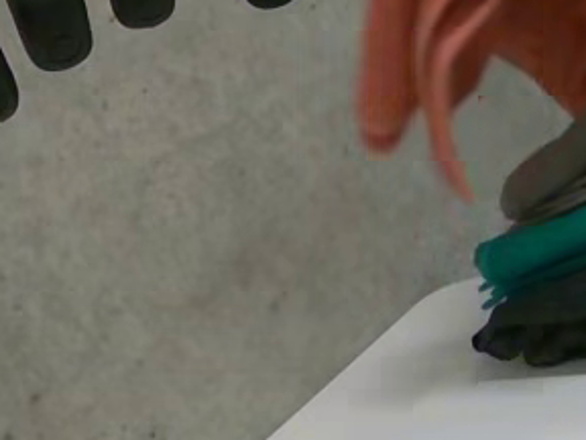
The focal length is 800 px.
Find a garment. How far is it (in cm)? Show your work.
Pixel: (574, 168)
Edge pixels: (547, 146), (577, 206)
Size in pixels = √((577 - 547)² + (206 - 146)²) = 67 px
Physical size ≈ 5.4 cm
Depth = focal length × physical size / size in pixels = 800 × 5.4 / 67 = 64.5 cm
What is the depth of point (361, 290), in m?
0.95
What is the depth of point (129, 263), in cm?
75.7
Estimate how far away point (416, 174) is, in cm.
105.5
